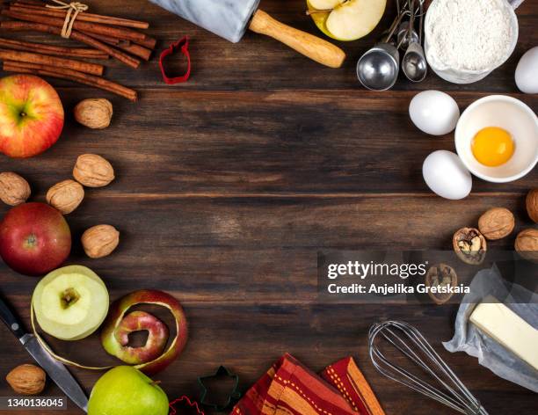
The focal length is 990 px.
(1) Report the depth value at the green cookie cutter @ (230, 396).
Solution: ~110.2 cm
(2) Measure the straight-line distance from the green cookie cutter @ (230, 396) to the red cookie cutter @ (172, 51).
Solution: ~39.9 cm
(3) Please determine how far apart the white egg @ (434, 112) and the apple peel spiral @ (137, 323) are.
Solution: ~40.6 cm
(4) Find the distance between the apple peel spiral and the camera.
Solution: ~110.7 cm
